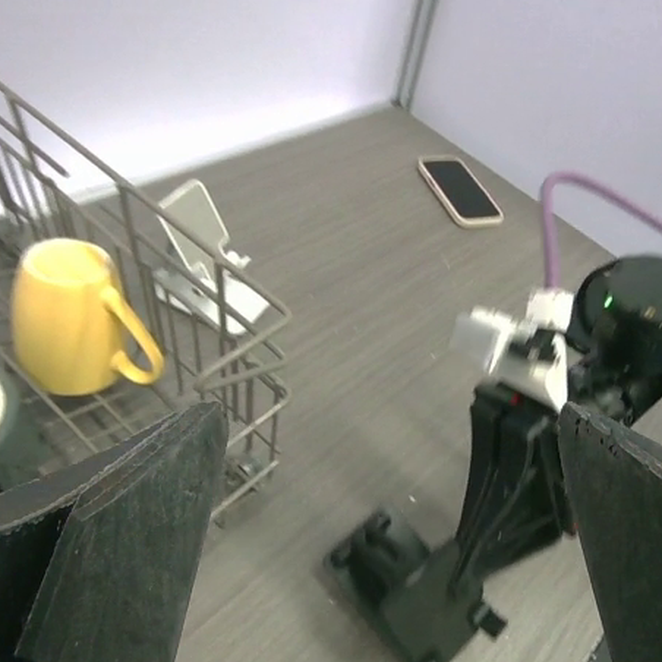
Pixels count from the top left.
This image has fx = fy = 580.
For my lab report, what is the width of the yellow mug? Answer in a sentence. Measured across, the yellow mug comes to 94 mm.
